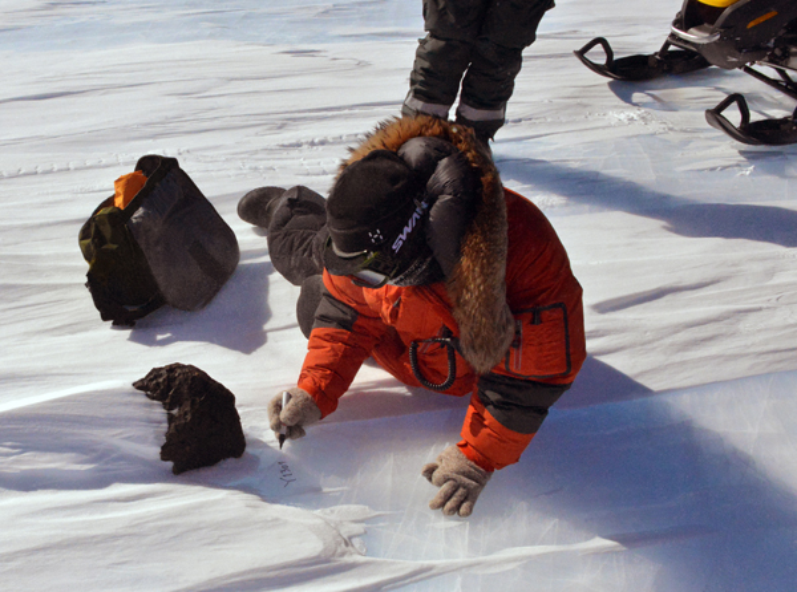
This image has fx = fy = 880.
Prompt: Give the 3D distance separating the spot at column 375, row 401 and the spot at column 450, row 56. Give it in m. A rough figure will do. Answer in a sentence.
Response: In the real scene, the spot at column 375, row 401 and the spot at column 450, row 56 are separated by 1.2 m, point to point.

Prompt: Find the distance between the backpack on snow at column 157, row 247 and the white glove at column 456, row 482. Give it in m. A rough figure will do. Answer in a sentence.
Response: The distance of the backpack on snow at column 157, row 247 from the white glove at column 456, row 482 is about 1.0 m.

Prompt: What's the distance between the dark meteorite rock at column 194, row 417 and the black knit hat at column 371, row 211 (m)? A rough figure will do. Answer in a sentence.
Response: The segment joining the dark meteorite rock at column 194, row 417 and the black knit hat at column 371, row 211 has a length of 0.6 m.

